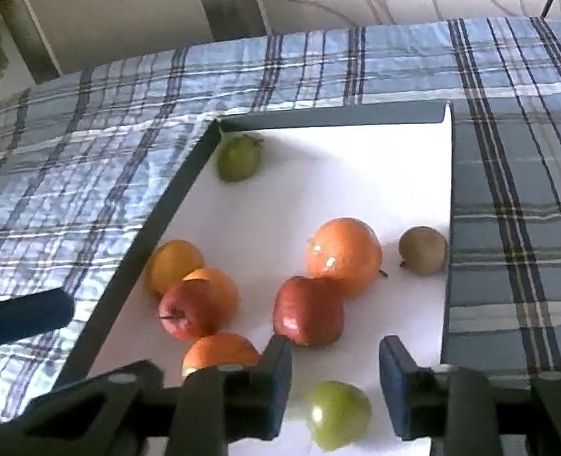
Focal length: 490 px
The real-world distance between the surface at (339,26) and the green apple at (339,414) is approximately 56 cm.
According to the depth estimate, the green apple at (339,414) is 18 cm from the camera.
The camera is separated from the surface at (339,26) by 62 cm.
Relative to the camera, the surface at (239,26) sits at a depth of 59 cm.
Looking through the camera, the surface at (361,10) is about 60 cm away.
